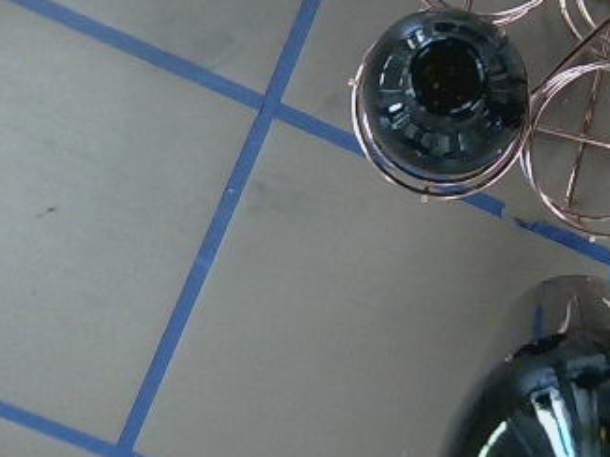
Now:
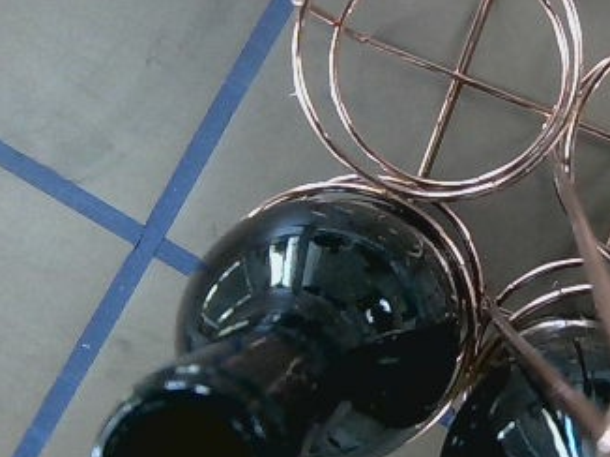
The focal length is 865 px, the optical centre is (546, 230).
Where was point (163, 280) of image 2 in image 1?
[283, 134]
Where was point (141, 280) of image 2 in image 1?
[267, 136]
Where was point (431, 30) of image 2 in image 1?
out of view
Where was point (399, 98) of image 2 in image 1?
out of view
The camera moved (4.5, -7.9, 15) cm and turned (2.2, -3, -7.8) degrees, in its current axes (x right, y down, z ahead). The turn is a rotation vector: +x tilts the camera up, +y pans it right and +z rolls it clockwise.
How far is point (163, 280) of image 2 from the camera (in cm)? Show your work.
Match in image 1: (283, 134)
Lens distortion: small
With the camera's turn undone = (283, 134) rotated by (-2.2, 3, 7.8) degrees = (345, 137)
Shift in x = 345 - 163 = 182 px
Pixels from centre = 345 - 546 = -201 px
Depth = (focal length · move right - pixels from centre · move ahead) / shift = (865 · 4.5 - (-201) · 15) / 182 = (3892.5 - (-3015)) / 182 = 6907.5 / 182 = 38.0 cm
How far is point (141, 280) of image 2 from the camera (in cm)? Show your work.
Match in image 1: (267, 136)
Lens distortion: small
With the camera's turn undone = (267, 136) rotated by (-2.2, 3, 7.8) degrees = (330, 137)
Shift in x = 330 - 141 = 189 px
Pixels from centre = 330 - 546 = -216 px
Depth = (focal length · move right - pixels from centre · move ahead) / shift = (865 · 4.5 - (-216) · 15) / 189 = (3892.5 - (-3240)) / 189 = 7132.5 / 189 = 37.7 cm
